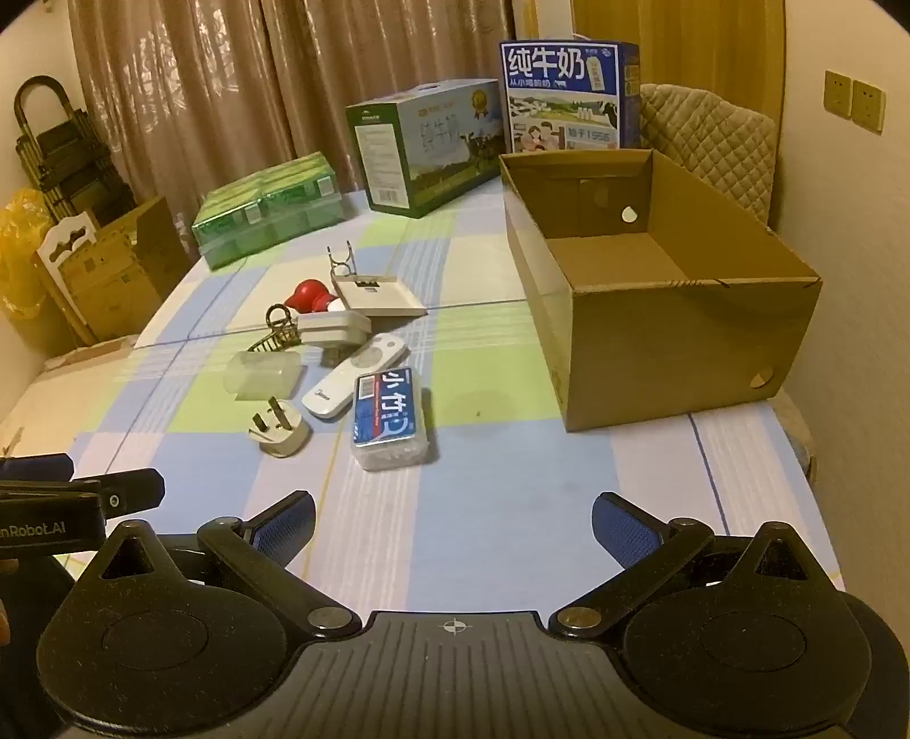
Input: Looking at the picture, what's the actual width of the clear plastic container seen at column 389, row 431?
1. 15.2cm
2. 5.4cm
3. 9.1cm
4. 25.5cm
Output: 2
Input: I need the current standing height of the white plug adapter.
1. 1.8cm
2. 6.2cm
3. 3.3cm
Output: 3
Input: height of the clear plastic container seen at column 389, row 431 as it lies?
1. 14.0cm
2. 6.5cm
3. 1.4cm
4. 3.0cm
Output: 4
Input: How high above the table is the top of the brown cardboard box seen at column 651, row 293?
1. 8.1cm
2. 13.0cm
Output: 2
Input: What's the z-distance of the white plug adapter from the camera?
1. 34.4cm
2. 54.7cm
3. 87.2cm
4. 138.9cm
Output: 1
